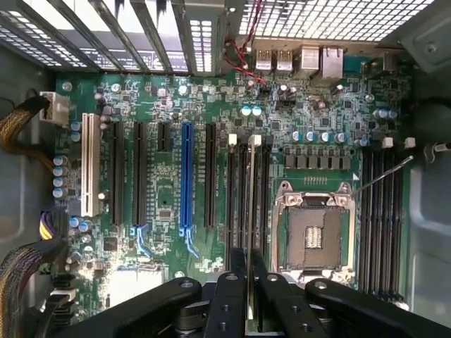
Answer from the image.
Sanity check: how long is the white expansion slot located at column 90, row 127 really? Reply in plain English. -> It's about 8.5 centimeters long.
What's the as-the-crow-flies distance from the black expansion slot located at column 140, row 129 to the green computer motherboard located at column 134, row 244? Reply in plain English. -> approx 10.2 centimeters
